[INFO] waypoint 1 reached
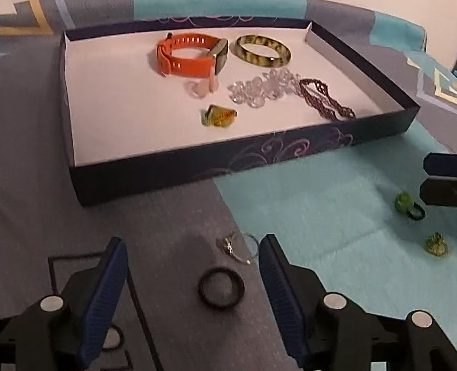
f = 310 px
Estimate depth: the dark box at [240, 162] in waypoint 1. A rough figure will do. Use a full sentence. The dark box at [240, 162] in waypoint 1 is at a depth of 187 mm.
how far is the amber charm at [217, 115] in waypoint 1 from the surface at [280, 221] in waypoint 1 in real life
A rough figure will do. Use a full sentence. Going straight from the surface at [280, 221] in waypoint 1 to the amber charm at [217, 115] in waypoint 1 covers 87 mm.
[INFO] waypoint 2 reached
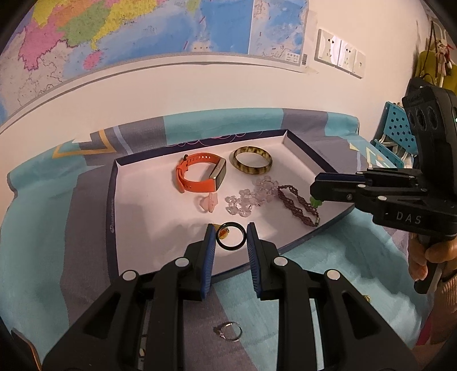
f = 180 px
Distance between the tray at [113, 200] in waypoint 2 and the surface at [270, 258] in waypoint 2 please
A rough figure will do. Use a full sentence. The Euclidean distance from the tray at [113, 200] in waypoint 2 to the surface at [270, 258] in waypoint 2 measures 179 mm.
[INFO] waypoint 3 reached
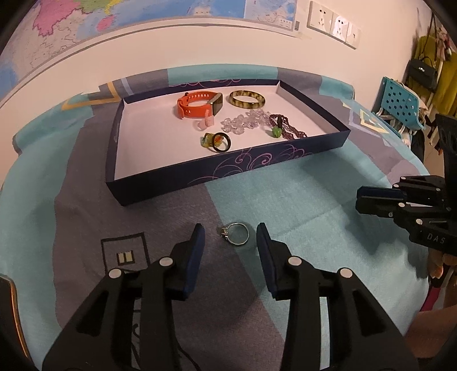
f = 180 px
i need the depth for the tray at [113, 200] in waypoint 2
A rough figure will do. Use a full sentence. The image puts the tray at [113, 200] in waypoint 2 at a depth of 170 mm.
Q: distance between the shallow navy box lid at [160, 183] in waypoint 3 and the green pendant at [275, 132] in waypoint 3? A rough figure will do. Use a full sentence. The segment joining the shallow navy box lid at [160, 183] in waypoint 3 and the green pendant at [275, 132] in waypoint 3 has a length of 150 mm.
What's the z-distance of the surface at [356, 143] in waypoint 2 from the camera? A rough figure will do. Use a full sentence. In camera coordinates, the surface at [356, 143] in waypoint 2 has a depth of 390 mm.
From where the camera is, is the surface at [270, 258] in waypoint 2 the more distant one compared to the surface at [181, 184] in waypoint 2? no
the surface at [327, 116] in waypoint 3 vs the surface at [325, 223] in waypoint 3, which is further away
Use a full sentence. Depth comparison of the surface at [327, 116] in waypoint 3 and the surface at [325, 223] in waypoint 3: the farther is the surface at [327, 116] in waypoint 3.
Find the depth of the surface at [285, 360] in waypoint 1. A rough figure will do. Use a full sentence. The surface at [285, 360] in waypoint 1 is at a depth of 127 mm.
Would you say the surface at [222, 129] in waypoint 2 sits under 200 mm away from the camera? no
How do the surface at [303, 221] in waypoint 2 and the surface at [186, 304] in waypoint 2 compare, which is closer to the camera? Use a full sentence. Of the surface at [303, 221] in waypoint 2 and the surface at [186, 304] in waypoint 2, the one in front from the camera's view is the surface at [186, 304] in waypoint 2.
